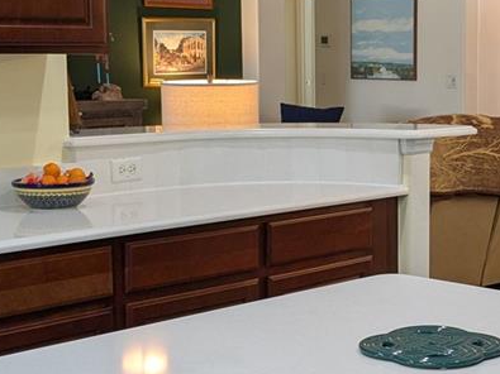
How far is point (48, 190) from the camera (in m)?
3.397
